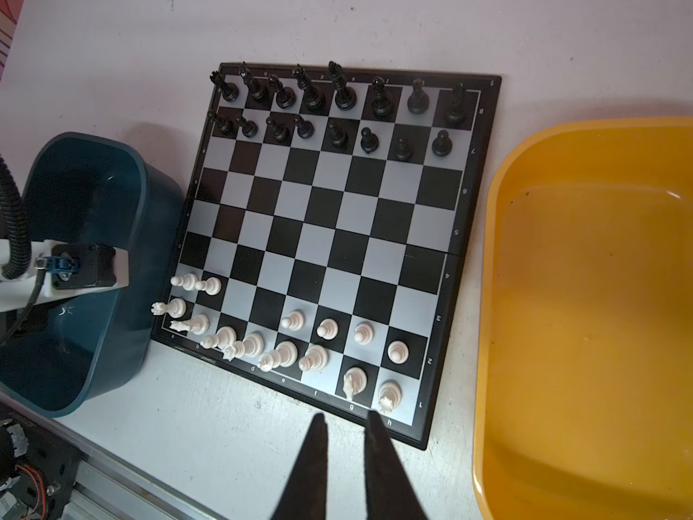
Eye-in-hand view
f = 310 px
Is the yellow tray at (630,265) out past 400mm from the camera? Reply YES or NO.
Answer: NO
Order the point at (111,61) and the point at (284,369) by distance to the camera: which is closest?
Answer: The point at (284,369) is closer.
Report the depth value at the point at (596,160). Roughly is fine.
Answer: The depth is 211mm.
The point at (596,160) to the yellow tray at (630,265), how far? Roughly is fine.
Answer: Looks like 77mm.
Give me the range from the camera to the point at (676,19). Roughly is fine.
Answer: The camera is 235mm from the point at (676,19).
